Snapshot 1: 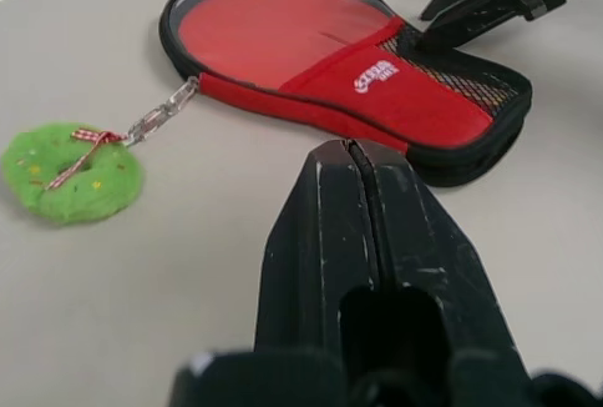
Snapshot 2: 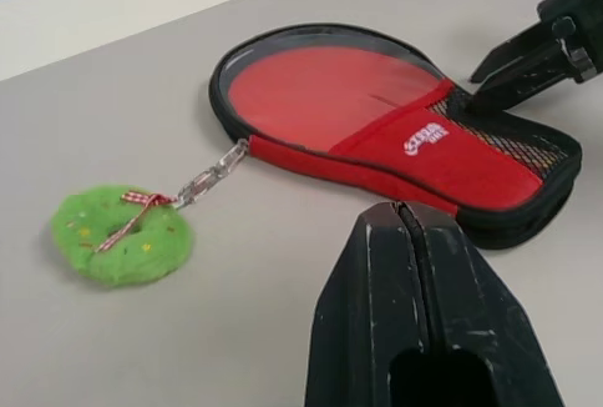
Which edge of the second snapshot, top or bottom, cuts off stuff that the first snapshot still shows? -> bottom
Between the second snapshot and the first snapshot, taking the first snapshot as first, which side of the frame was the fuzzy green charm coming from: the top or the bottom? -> the top
